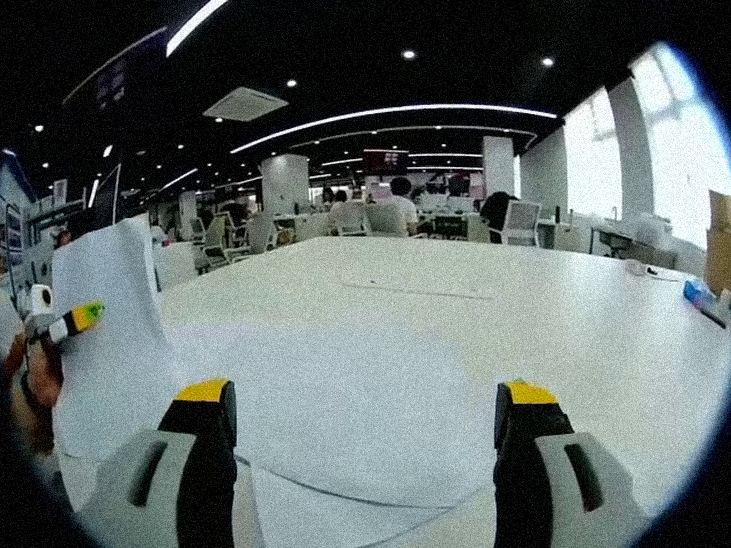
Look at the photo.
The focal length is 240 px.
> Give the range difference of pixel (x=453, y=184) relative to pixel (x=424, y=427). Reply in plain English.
The gap is 15.8 feet.
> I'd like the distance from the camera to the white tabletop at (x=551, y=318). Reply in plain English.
The white tabletop at (x=551, y=318) sits about 1.0 feet away.
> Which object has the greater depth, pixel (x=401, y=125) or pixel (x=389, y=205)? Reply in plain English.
Pixel (x=401, y=125), by depth.
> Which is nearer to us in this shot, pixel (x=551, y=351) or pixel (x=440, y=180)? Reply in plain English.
Pixel (x=551, y=351) is nearer the lens.
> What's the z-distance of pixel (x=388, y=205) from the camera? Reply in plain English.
It's roughly 7.6 feet from the lens.
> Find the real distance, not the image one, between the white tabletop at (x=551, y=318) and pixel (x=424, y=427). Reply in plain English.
Roughly 0.9 feet in a straight line.
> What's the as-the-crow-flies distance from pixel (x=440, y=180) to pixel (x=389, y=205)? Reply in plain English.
My estimate is 11.7 feet.
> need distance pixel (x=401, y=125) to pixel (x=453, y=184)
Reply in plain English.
Roughly 5.8 feet in a straight line.
